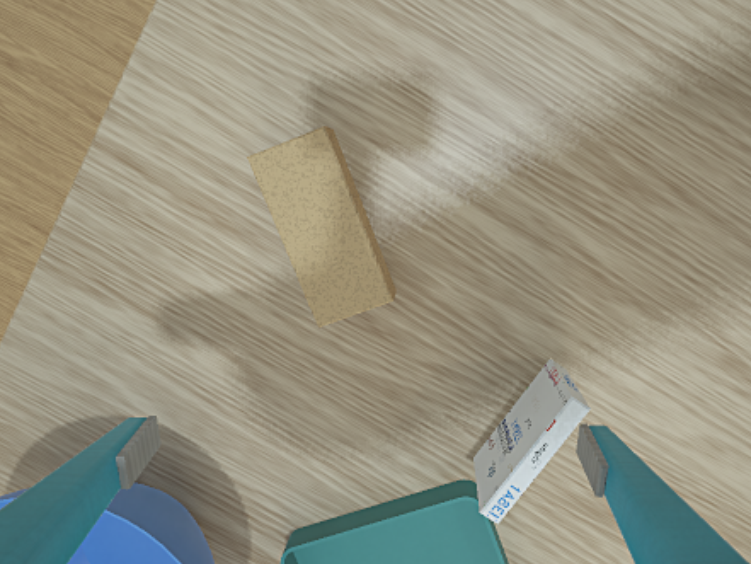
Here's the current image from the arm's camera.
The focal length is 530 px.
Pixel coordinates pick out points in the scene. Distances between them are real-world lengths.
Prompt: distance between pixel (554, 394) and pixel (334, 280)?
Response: Around 4.1 inches.

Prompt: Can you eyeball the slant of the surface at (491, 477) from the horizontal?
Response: Around 90 degrees.

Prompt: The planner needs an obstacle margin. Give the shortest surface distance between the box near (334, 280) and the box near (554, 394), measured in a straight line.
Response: Around 3.0 inches.

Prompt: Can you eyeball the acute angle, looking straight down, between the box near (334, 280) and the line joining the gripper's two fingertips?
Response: Around 68 degrees.

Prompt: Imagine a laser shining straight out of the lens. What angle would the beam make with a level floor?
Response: Around 76 degrees.

